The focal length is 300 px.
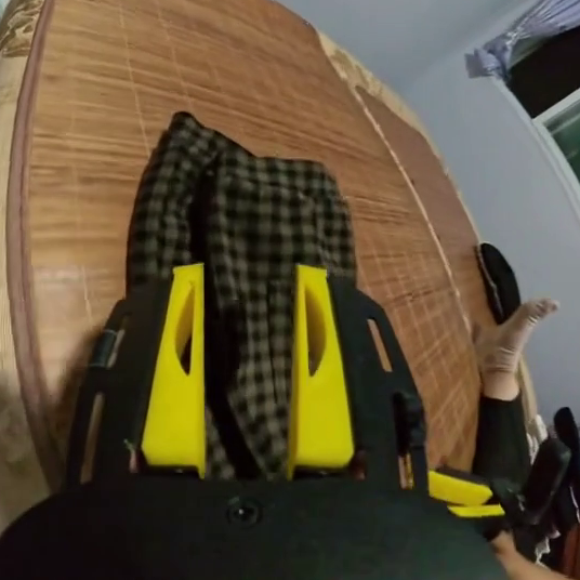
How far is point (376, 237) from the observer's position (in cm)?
48.2

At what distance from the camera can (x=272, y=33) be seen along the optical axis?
58.3 cm

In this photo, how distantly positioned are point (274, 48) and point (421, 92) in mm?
1984

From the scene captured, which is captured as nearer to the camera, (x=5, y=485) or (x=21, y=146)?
(x=5, y=485)

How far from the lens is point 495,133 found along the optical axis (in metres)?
1.707

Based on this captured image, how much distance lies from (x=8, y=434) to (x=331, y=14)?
1934 mm

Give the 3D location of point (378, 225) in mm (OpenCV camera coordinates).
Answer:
(152, -107, 507)

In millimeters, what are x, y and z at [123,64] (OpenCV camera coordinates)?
(-178, -255, 251)

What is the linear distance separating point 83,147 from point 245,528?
26.9cm

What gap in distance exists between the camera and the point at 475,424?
57.2 centimetres

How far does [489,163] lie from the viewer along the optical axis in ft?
5.796

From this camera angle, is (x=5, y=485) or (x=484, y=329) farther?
(x=484, y=329)

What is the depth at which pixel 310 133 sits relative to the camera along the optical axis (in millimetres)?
470

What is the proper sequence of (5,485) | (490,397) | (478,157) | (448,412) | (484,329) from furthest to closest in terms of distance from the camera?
(478,157), (484,329), (490,397), (448,412), (5,485)

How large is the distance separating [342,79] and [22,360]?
38.27 inches

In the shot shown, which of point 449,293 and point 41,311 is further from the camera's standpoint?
point 449,293

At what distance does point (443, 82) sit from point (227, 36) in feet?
7.104

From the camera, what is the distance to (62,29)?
0.664ft

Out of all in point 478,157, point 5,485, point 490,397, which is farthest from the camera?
point 478,157

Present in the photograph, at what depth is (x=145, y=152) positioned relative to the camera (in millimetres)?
237

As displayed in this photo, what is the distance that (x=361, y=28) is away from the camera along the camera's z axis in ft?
4.484

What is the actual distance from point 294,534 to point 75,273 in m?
0.195

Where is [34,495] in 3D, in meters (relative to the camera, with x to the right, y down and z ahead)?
(-0.139, 0.121, 0.110)
